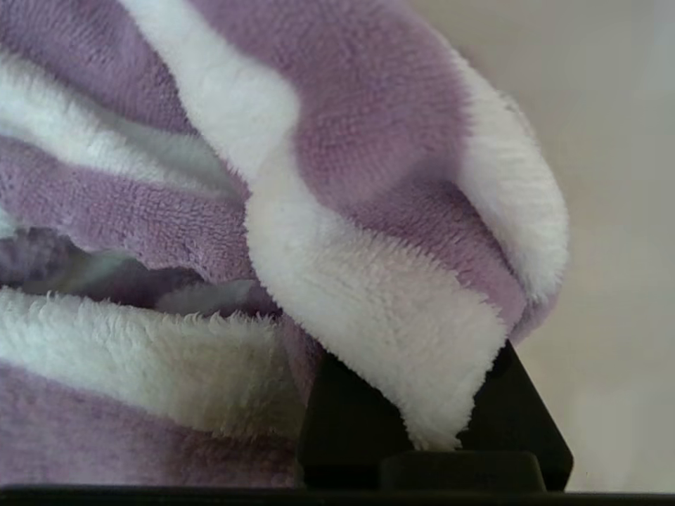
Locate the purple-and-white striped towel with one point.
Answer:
(333, 175)

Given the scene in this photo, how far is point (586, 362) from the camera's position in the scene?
17.9 centimetres

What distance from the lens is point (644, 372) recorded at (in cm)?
17.0

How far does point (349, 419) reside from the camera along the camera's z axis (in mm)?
76

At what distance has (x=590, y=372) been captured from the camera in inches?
7.05

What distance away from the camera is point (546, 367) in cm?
18.5

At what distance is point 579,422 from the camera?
18.4 centimetres

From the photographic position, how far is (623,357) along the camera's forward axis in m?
0.17

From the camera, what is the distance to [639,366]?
170 mm
